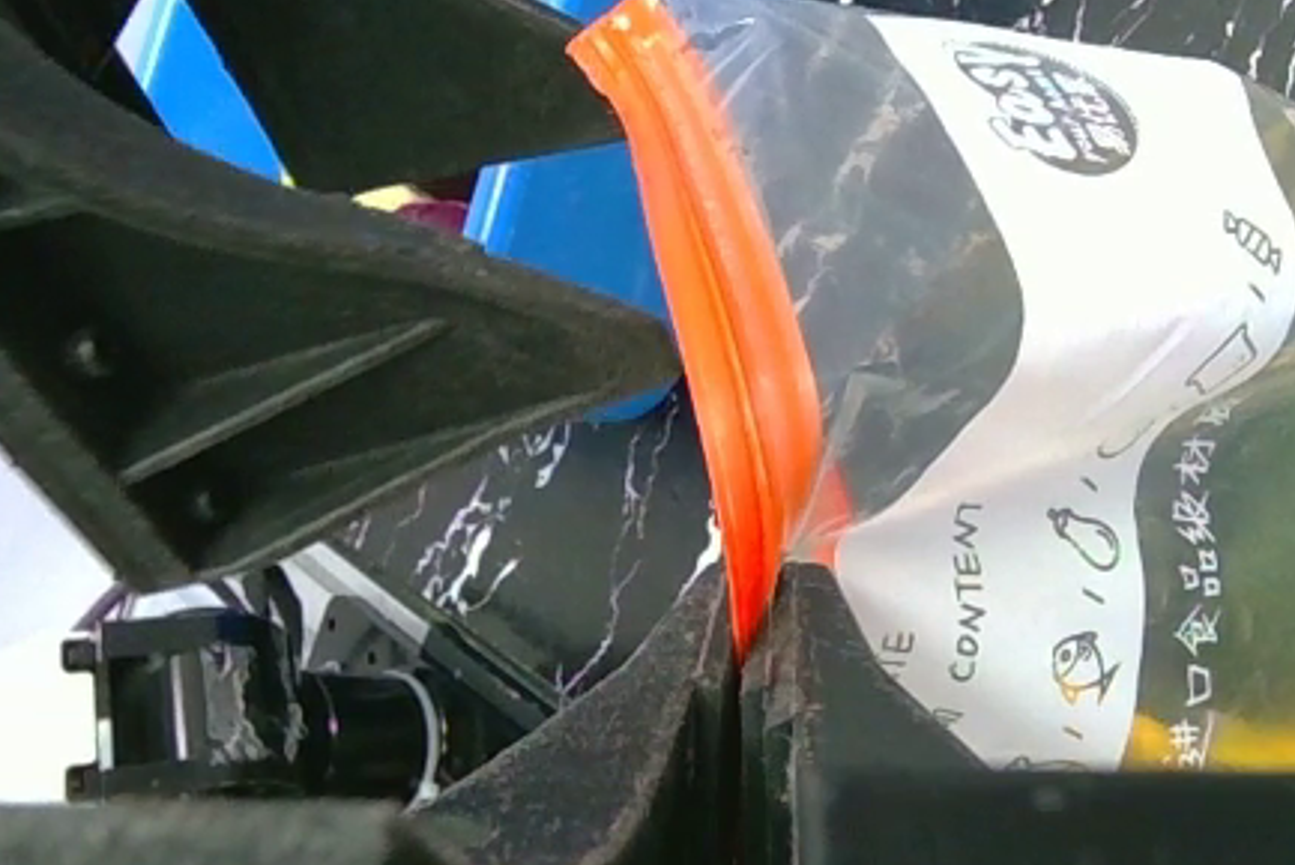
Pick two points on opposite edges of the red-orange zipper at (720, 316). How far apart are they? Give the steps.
Physical size ≈ 1.1 cm
Edge pixels: (677, 329), (792, 297)
Size in the image = √((792 - 677)² + (329 - 297)²) = 119 px
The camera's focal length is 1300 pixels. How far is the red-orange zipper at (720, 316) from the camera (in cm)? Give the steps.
Distance from the camera = focal length · physical size / size in the image = 1300 · 1.1 / 119 = 12.0 cm
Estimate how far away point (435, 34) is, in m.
0.237
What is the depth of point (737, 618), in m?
0.119
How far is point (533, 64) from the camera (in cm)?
24.3
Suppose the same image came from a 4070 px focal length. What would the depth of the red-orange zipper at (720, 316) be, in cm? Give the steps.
Distance from the camera = focal length · physical size / size in the image = 4070 · 1.1 / 119 = 37.6 cm
